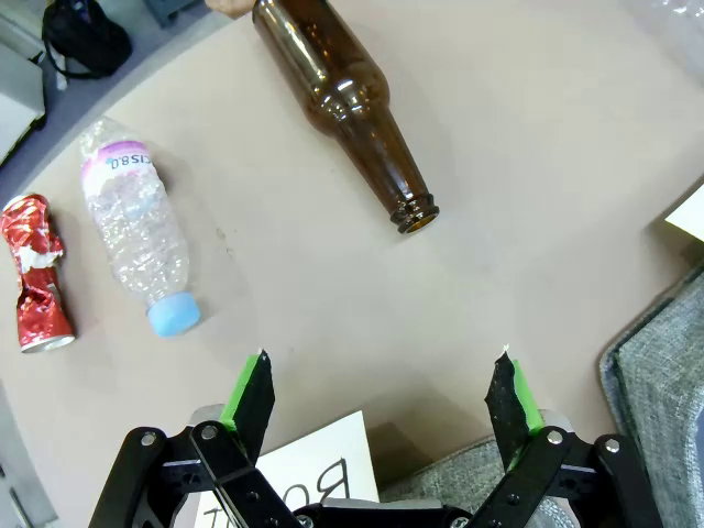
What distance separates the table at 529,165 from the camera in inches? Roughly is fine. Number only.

9

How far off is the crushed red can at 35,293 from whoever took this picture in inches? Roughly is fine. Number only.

10

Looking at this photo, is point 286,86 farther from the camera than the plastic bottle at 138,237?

Yep.

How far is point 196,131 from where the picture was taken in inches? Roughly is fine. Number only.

10

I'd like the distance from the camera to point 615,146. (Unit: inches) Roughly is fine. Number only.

9

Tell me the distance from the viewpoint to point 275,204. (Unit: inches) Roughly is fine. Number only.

10

